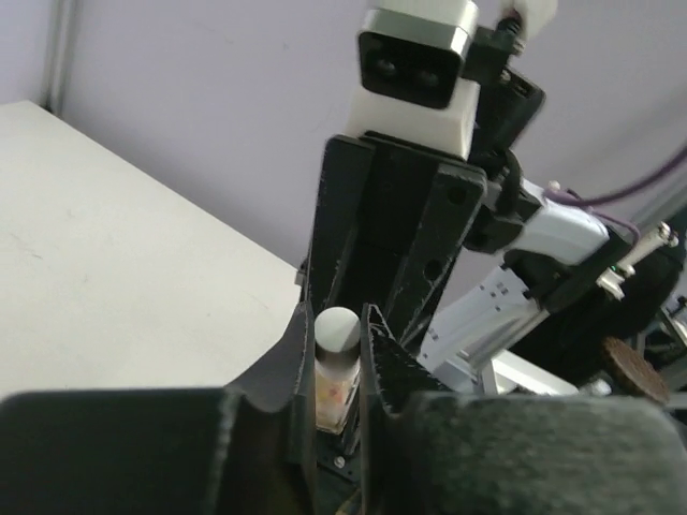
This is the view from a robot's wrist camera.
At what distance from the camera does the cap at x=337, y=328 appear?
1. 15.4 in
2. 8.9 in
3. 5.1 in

3. 5.1 in

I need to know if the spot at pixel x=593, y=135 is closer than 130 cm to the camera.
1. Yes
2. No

1. Yes

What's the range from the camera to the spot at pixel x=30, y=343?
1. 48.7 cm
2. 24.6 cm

1. 48.7 cm

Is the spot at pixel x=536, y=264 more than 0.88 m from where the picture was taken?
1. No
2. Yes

1. No

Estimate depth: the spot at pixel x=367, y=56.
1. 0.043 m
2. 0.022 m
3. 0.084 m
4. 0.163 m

4. 0.163 m

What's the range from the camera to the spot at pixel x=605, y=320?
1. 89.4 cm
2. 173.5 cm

2. 173.5 cm

